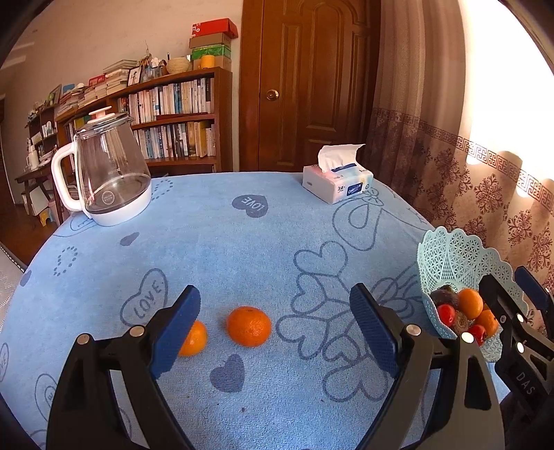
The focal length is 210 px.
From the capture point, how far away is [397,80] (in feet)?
2.190

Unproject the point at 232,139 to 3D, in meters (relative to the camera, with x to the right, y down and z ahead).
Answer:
(-0.277, -0.574, 1.277)

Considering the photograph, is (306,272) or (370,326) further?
(306,272)

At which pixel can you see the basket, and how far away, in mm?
[450,256], 240 mm

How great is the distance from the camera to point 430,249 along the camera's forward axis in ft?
0.785

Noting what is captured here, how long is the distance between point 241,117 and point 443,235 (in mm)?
1260

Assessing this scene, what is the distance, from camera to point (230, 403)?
0.126m

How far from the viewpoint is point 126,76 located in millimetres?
825

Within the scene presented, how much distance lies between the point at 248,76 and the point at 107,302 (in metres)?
1.311

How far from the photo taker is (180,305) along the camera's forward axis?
90 mm

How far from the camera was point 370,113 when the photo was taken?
42.86 inches

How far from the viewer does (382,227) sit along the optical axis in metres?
0.328

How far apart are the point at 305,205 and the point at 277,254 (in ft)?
0.451

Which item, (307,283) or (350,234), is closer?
(307,283)

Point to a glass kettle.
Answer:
[111, 173]

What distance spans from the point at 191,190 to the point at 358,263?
1.089ft

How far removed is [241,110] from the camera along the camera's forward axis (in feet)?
3.819

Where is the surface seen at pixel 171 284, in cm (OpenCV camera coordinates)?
(-12.1, 6.5, 22.2)

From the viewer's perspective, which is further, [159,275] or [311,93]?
[311,93]

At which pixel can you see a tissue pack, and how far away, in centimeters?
[338, 185], 36.7 centimeters
